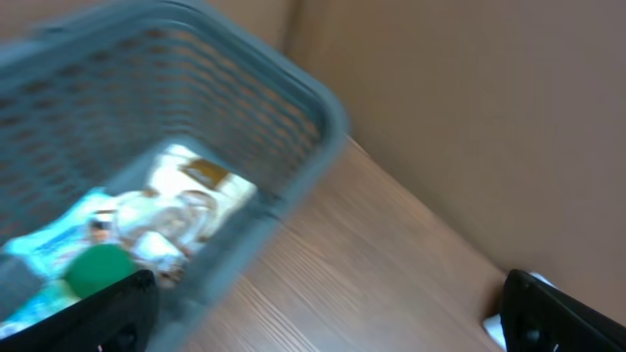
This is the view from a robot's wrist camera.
Operator check: the basket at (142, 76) left or right of TCP?
Answer:
left
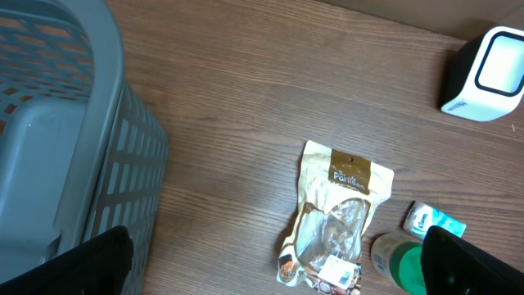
Operator check: the printed barcode at (345, 279) left or right of TCP?
Answer:
right
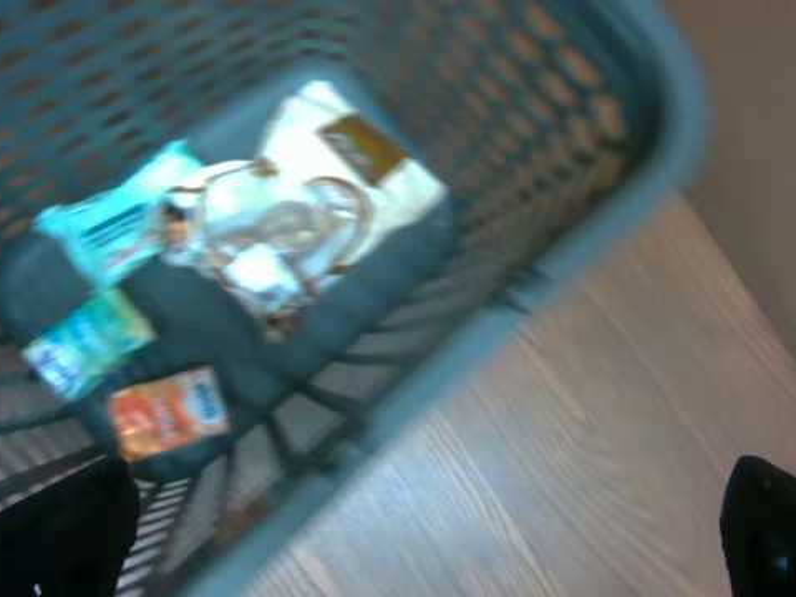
Operator check: the basket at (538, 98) left or right of TCP?
Answer:
right
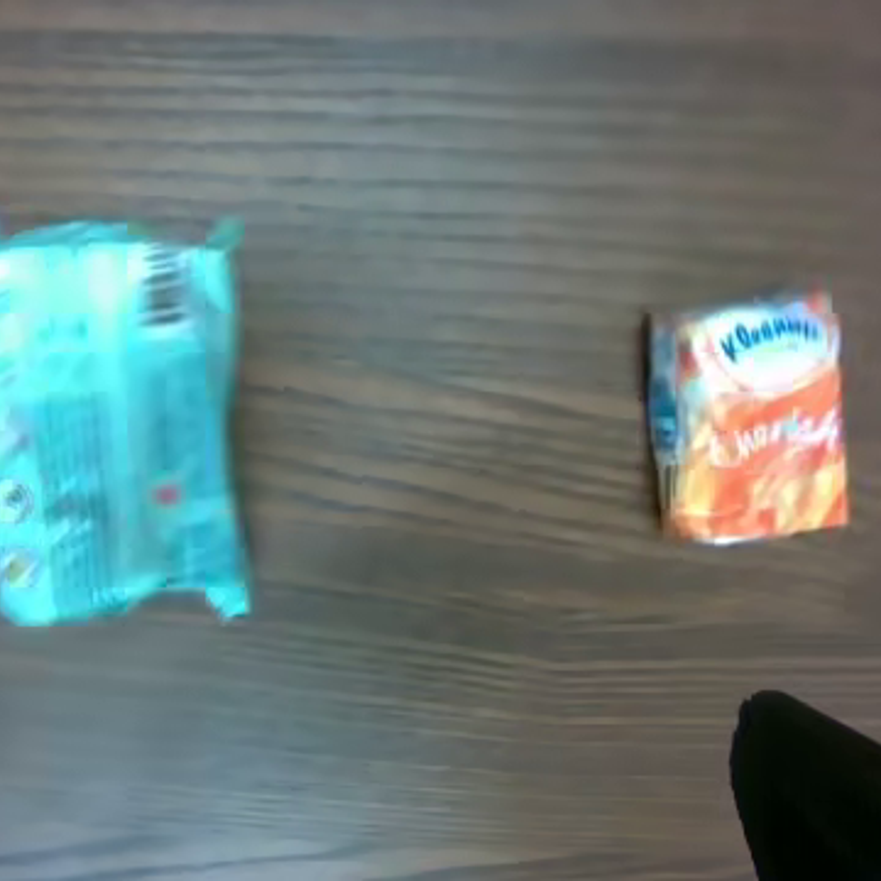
Operator check: the orange packet at (745, 358) left or right of TCP?
Answer:
right
